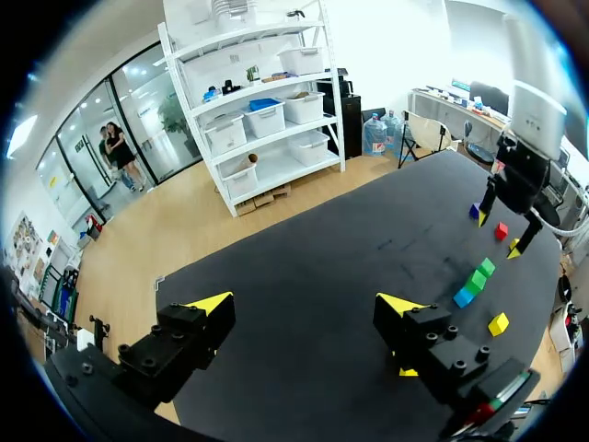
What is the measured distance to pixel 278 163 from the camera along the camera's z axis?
5.733ft

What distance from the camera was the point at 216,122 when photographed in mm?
1151

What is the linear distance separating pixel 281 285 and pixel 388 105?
8.334 ft

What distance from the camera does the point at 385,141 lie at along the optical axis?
1.82 metres

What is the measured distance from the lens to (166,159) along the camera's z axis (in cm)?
234.1

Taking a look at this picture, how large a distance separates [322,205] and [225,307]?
1.343 ft

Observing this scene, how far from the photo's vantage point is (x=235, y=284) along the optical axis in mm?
365

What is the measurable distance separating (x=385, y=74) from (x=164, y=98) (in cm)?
291.0

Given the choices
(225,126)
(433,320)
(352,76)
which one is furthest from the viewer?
(352,76)

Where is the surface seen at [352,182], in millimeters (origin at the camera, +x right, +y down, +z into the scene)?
(436, -380, 1676)

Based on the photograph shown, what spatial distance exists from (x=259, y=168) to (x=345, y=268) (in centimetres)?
158.7

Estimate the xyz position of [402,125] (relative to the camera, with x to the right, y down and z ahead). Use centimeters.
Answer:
(99.9, -100.1, 158.2)

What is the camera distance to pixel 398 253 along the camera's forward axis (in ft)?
1.17

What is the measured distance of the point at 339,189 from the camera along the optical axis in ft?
5.38

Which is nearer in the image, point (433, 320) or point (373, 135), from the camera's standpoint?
point (433, 320)

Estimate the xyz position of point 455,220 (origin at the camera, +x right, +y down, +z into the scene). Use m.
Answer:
(0.386, -0.012, 0.383)

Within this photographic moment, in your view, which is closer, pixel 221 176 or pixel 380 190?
pixel 380 190

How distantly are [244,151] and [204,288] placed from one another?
45.50 inches

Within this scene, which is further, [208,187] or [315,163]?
[208,187]

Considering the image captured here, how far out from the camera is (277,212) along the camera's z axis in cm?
156.4

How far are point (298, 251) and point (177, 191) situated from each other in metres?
2.42

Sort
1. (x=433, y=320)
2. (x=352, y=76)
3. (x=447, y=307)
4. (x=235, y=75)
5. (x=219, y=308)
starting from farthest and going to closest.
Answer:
1. (x=352, y=76)
2. (x=235, y=75)
3. (x=447, y=307)
4. (x=219, y=308)
5. (x=433, y=320)

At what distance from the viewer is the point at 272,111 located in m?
1.19
